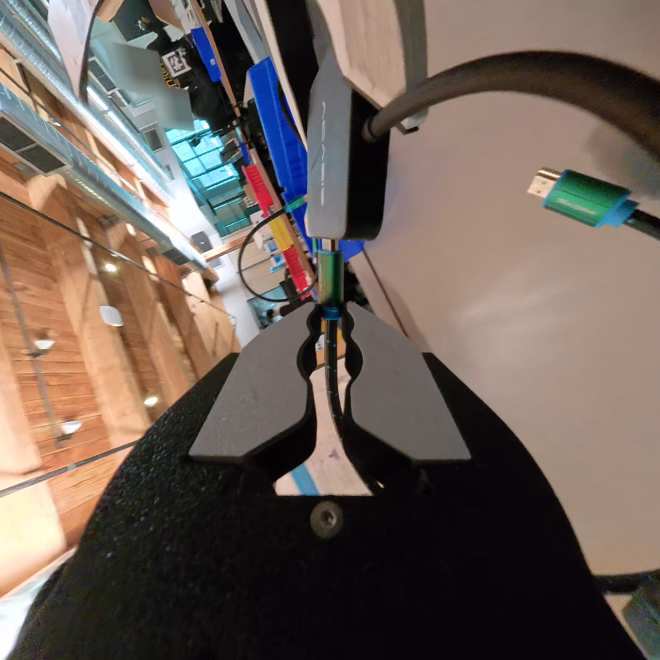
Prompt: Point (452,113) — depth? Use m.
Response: 0.209 m

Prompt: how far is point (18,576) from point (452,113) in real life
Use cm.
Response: 310.4 cm

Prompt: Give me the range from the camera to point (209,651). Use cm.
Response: 3.6 cm

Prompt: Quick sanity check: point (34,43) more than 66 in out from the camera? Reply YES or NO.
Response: YES

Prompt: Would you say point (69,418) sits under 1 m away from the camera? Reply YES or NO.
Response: NO

